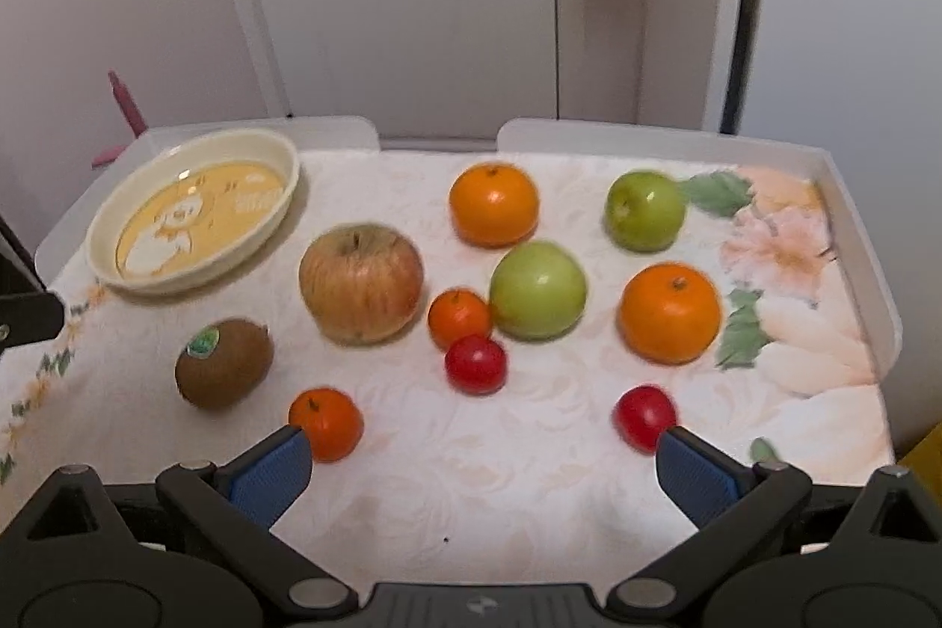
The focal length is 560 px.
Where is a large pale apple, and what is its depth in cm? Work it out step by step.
Pixel: (361, 282)
Edge pixels: (300, 287), (424, 281)
Size in the image = √((424 − 300)² + (287 − 281)²) = 124 px
Physical size ≈ 6.9 cm
Depth = focal length × physical size ÷ size in the image = 560 × 6.9 ÷ 124 = 31.2 cm
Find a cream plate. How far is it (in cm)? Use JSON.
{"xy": [193, 214], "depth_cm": 42.3}
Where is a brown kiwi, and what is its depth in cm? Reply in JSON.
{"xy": [224, 364], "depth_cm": 28.6}
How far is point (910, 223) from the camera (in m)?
0.469
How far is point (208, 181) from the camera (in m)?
0.451
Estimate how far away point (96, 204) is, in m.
0.421
